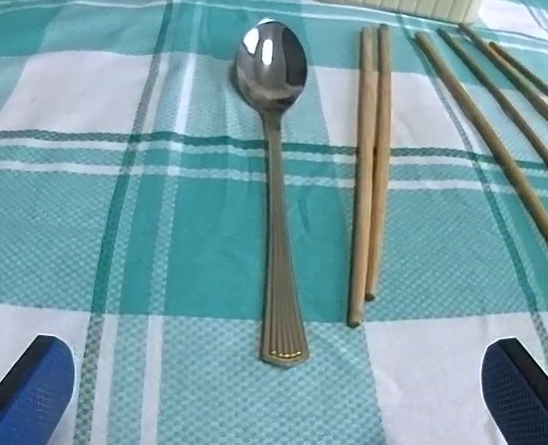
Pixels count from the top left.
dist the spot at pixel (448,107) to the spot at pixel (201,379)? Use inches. Roughly 8.5 inches.
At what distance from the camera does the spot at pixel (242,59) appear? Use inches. Around 10.0 inches.
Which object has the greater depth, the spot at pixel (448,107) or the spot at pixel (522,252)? The spot at pixel (448,107) is farther.
